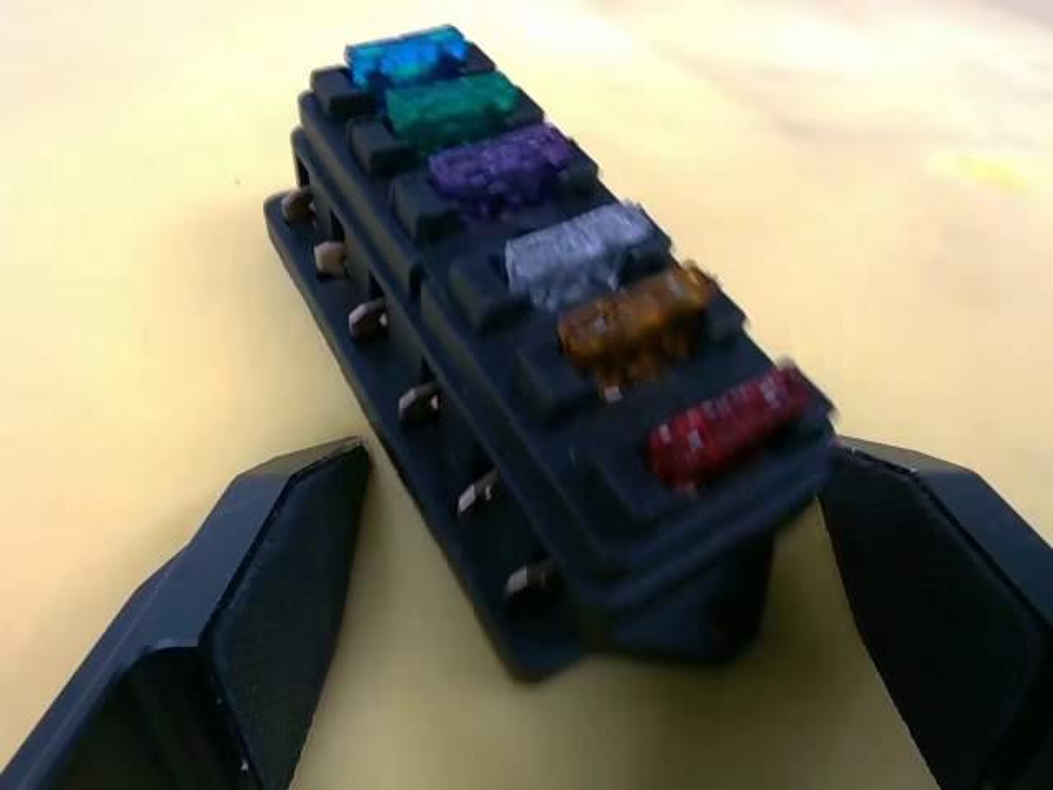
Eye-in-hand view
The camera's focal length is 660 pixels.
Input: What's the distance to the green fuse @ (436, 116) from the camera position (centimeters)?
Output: 10.0 centimeters
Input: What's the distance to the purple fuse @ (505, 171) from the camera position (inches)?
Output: 3.7 inches
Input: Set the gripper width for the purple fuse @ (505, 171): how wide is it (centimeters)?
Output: 1.1 centimeters
